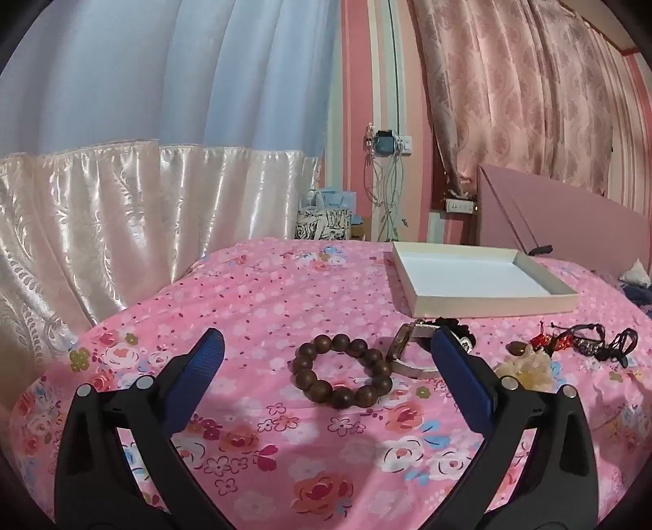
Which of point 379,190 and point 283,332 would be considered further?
point 379,190

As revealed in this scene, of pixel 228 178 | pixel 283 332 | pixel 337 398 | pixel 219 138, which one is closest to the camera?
pixel 337 398

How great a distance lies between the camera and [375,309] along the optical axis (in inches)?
12.93

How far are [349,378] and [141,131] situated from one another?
0.40 meters

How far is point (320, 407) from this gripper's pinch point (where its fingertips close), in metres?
0.10

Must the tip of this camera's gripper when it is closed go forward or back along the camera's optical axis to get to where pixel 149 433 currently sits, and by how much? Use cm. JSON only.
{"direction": "back", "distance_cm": 9.0}

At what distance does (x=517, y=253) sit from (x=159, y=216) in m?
0.72

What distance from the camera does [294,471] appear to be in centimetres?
12.2

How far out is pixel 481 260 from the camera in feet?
1.59

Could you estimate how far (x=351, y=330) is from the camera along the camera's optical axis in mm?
286

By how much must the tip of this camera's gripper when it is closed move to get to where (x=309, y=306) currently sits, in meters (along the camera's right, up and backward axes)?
(-0.022, -0.026, -0.204)

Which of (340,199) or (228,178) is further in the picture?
(340,199)

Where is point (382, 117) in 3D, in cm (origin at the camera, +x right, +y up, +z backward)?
(27.3, 68.9, -104.5)

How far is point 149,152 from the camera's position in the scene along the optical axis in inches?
10.62

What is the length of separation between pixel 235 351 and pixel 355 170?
1.09 metres

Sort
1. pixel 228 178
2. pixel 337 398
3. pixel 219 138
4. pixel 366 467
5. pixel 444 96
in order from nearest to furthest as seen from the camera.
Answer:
pixel 366 467 < pixel 337 398 < pixel 219 138 < pixel 228 178 < pixel 444 96

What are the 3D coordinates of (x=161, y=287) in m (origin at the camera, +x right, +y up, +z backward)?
(-0.281, -0.045, -0.364)

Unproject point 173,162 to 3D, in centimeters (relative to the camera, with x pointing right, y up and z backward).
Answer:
(-24.9, 16.2, -33.7)

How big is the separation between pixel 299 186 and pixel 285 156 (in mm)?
98

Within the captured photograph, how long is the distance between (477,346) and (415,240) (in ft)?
3.37

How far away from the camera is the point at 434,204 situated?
1132 mm

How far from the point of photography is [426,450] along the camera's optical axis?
132 mm

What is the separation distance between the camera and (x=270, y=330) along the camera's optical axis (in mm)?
280

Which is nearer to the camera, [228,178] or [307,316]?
[307,316]

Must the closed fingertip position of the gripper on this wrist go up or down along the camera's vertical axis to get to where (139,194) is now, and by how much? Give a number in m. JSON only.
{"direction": "up", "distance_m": 0.129}

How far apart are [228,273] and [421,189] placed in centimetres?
102.0

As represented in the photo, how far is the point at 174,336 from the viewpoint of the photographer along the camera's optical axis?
0.24 m
